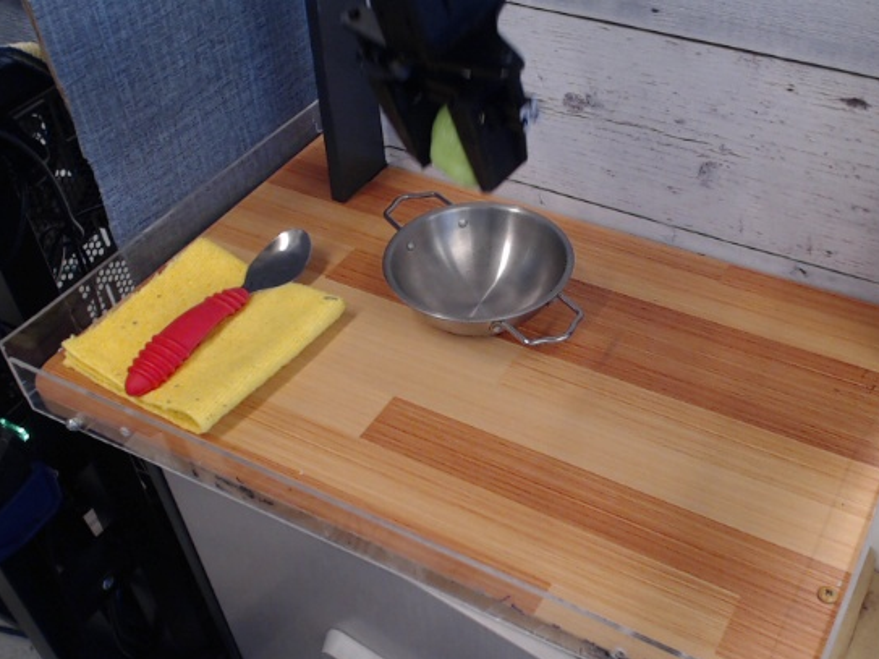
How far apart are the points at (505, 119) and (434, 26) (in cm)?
4.4
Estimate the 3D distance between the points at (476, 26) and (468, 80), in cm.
2.2
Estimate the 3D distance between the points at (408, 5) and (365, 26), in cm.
5.1
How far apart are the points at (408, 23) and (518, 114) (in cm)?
5.4
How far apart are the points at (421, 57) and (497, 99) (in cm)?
3.4
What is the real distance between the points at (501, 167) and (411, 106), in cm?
5.0
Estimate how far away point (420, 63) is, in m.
0.39
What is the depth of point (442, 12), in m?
0.38
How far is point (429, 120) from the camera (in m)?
0.45
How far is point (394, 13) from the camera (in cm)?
38.2
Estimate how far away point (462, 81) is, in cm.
40.7
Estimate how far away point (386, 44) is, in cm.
40.4
